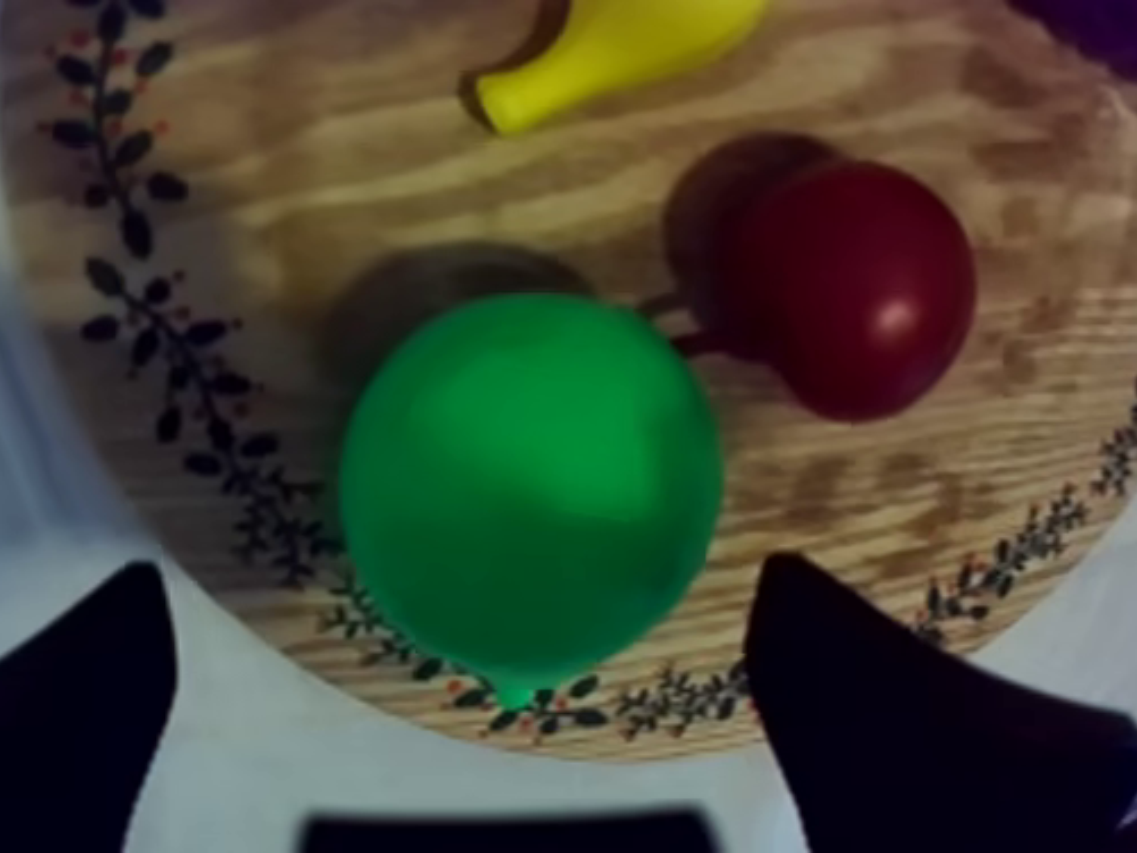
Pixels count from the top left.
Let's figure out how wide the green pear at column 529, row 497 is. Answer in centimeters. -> Roughly 7.0 cm.
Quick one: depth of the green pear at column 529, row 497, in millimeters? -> Roughly 142 mm.
